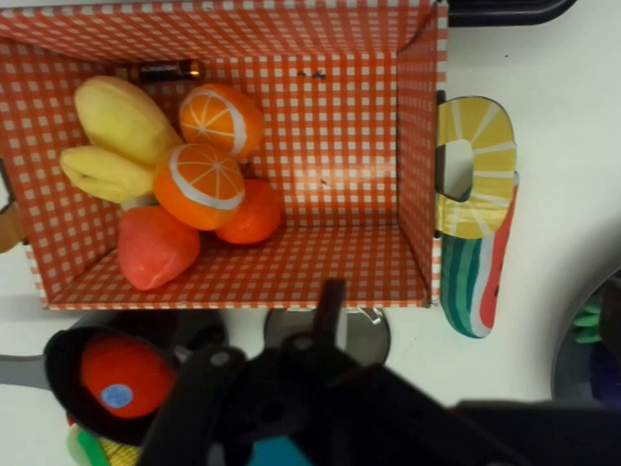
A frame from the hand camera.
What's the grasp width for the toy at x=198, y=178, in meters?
0.054 meters or so.
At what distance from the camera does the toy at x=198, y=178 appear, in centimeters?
Depth: 29.1 centimeters.
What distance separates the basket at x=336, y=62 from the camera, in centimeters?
Somewhere near 34.3 centimeters.
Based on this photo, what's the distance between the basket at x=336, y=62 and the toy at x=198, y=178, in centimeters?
Best guess: 13.1 centimeters.
